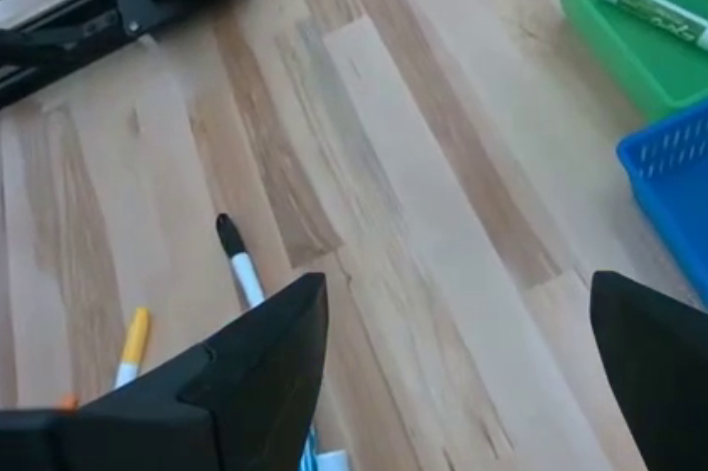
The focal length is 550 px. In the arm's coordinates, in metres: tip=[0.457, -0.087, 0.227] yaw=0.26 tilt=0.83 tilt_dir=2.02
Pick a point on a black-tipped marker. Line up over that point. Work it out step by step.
Black-tipped marker: at (239, 264)
Going straight down, the gripper lands at: (507, 400)
Offset right in the picture ≈ -0.178 m
Offset up in the picture ≈ 0.092 m
Picture right, in the arm's axes = (cos(yaw), sin(yaw)) = (cos(0.26), sin(0.26)) = (0.966, 0.257)
Picture up, in the arm's axes = (-sin(yaw), cos(yaw)) = (-0.257, 0.966)
Move = offset right × picture right + offset up × picture up = -0.178 × (0.966, 0.257) + 0.092 × (-0.257, 0.966) = (-0.196, 0.043) m
New position = tip + move = (0.457, -0.087) + (-0.196, 0.043) = (0.261, -0.044) m
Distance to move = √((-0.196)² + 0.043²) = 0.201 m
Lined up before the move (within 0.02 m)? 0.201 ≥ 0.02, so no
